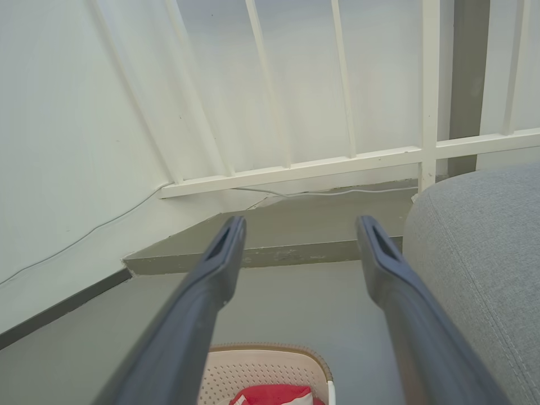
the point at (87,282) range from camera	920 mm
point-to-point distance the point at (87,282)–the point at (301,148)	851 mm
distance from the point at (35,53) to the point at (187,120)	408 mm
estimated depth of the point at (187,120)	936 mm
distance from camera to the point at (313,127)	976 mm
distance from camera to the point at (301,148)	1026 mm
